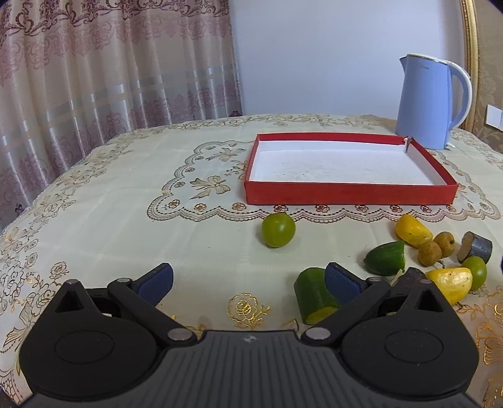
For the blue kettle at column 427, row 102 versus the green lime at column 278, row 225, the deeper object is the blue kettle.
The red tray at column 297, row 167 lies at roughly 369 mm from the camera.
To grasp the green lime at column 278, row 225, the gripper must open about 34 mm.
